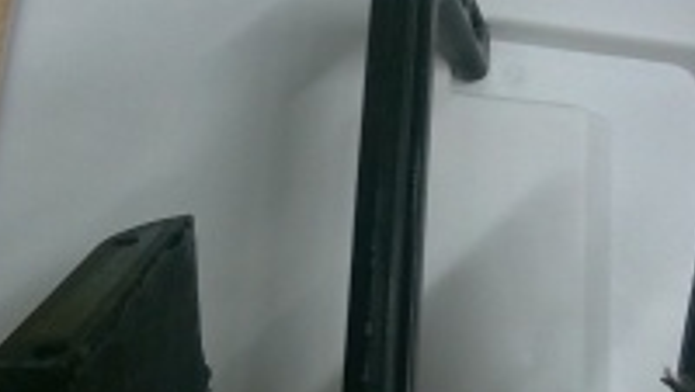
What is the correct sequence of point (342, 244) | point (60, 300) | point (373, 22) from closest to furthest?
1. point (60, 300)
2. point (373, 22)
3. point (342, 244)

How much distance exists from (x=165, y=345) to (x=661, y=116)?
0.12 meters

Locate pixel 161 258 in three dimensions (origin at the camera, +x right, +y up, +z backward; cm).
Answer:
(-2.1, -0.7, -8.7)

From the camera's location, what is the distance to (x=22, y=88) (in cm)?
14.2

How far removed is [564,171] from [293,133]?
54mm

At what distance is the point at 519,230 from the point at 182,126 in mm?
67

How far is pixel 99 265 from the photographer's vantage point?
0.282 ft

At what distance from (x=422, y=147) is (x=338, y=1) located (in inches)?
2.48

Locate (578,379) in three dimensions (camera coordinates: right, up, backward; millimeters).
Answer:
(44, -35, -139)

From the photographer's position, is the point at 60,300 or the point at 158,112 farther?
the point at 158,112

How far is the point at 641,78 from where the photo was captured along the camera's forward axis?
157 millimetres

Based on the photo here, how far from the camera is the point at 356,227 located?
0.10 meters

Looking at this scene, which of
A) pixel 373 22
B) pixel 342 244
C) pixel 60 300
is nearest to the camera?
pixel 60 300

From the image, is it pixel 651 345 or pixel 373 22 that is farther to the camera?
pixel 651 345

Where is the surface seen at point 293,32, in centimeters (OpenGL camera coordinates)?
(-1.0, 3.2, -15.0)

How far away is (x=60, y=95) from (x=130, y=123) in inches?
0.54

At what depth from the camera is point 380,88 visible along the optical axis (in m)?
0.10

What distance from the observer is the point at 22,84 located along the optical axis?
5.60 inches

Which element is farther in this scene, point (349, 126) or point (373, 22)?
point (349, 126)

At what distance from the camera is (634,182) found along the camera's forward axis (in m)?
0.15

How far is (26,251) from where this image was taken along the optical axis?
0.14 meters

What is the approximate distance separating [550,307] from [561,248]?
1.2 cm

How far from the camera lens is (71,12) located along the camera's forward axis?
0.483 feet
